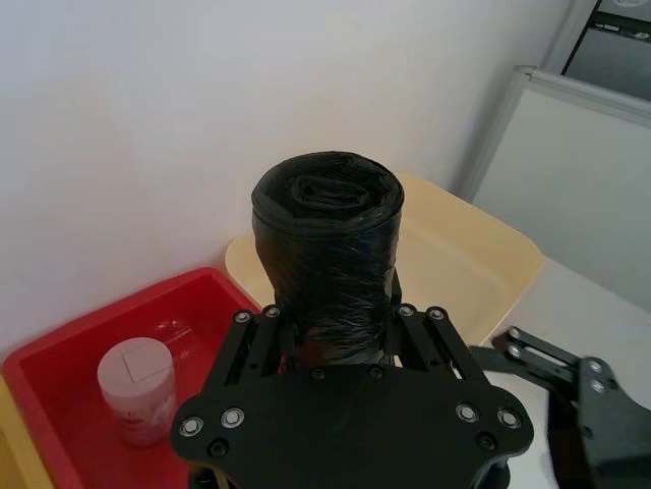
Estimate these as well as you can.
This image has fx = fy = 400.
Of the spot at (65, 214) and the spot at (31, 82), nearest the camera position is the spot at (31, 82).
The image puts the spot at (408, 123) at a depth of 0.56 meters.
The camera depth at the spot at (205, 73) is 0.30 meters.
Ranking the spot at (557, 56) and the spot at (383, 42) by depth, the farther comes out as the spot at (557, 56).
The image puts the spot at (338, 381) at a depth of 0.11 meters.
